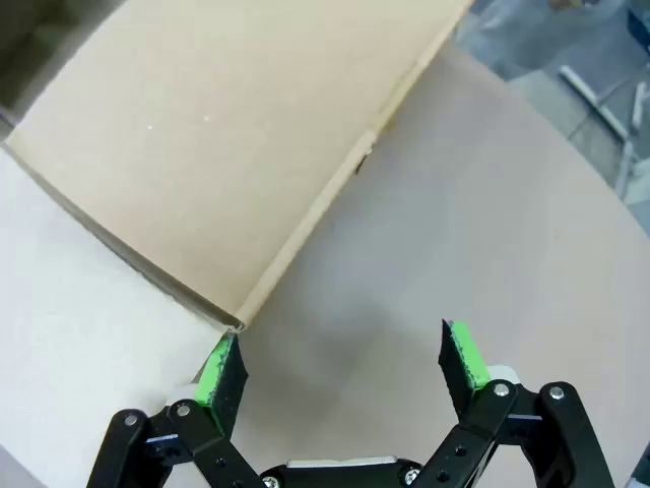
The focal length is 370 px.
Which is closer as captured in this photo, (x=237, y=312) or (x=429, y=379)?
(x=237, y=312)

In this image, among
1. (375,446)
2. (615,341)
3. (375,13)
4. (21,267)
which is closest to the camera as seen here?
(21,267)

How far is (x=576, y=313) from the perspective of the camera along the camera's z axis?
273 millimetres

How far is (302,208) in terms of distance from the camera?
141 millimetres

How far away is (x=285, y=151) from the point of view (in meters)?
0.14

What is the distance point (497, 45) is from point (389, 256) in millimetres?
1517

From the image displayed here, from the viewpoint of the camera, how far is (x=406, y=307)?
0.26 m

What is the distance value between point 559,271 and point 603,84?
1844mm

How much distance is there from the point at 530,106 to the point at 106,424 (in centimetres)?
38.6

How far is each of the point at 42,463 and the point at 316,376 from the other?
0.594ft

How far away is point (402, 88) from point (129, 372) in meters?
0.17

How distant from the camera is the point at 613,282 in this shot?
0.28m

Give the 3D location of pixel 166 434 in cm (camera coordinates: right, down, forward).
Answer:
(-4.5, 5.1, 8.9)

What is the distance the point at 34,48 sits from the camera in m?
0.23

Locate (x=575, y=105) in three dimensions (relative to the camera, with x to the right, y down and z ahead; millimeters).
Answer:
(1134, -665, 1319)

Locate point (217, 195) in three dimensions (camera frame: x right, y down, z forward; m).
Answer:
(-0.041, -0.021, 0.137)

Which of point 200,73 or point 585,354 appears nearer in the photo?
point 200,73

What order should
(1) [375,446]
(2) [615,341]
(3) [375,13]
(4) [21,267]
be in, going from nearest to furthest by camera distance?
(4) [21,267], (3) [375,13], (1) [375,446], (2) [615,341]

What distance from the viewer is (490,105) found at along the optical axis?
28.3cm

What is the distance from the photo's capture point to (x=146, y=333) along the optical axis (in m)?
0.13

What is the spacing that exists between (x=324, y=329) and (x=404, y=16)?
0.20 m

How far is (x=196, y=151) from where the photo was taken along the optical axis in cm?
13.7

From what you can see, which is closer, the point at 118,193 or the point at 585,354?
the point at 118,193
